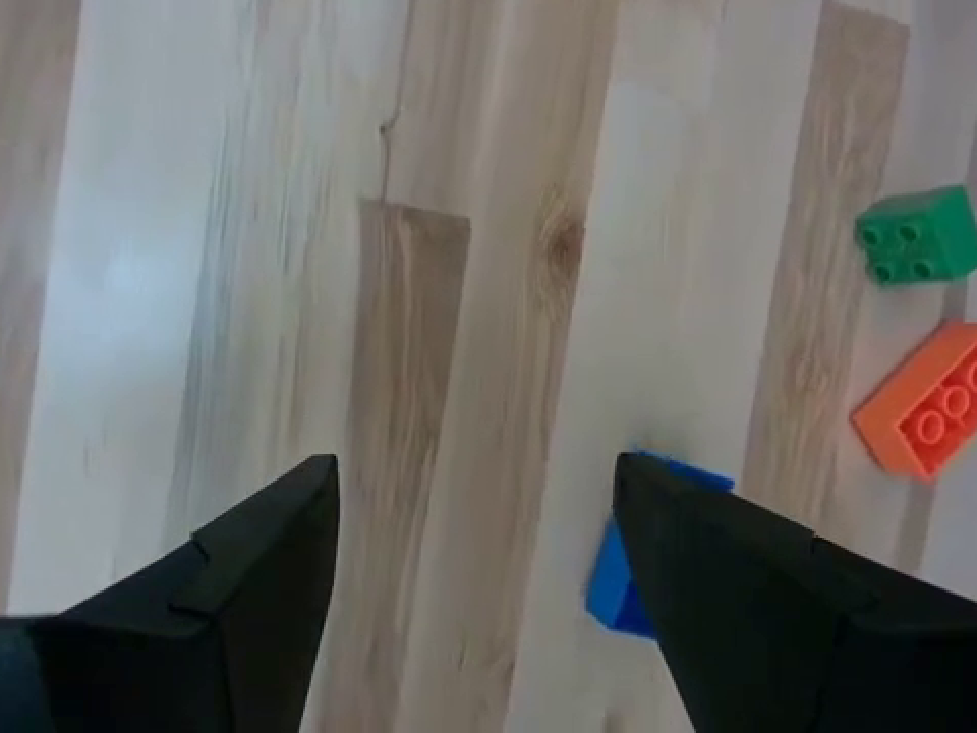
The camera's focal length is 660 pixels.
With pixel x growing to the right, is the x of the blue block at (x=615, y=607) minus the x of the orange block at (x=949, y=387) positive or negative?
Negative
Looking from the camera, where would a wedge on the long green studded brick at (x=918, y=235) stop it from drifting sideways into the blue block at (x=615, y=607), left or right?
Left
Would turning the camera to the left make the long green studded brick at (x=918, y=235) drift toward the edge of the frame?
Yes
